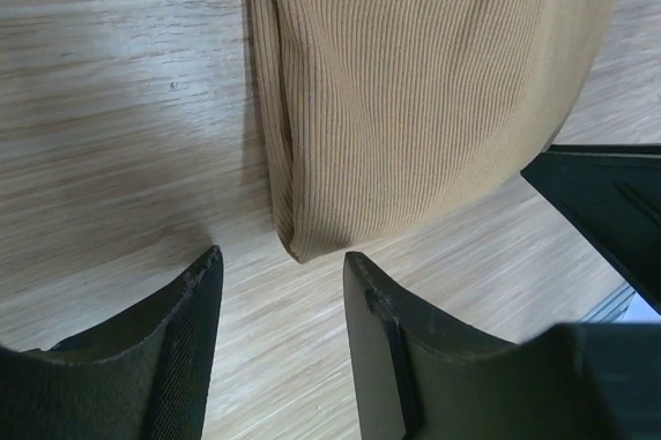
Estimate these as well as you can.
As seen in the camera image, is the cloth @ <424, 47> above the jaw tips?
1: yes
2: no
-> 1
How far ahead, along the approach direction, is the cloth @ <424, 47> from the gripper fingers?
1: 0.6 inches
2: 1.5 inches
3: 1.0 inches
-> 2
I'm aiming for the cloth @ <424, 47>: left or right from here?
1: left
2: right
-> 2
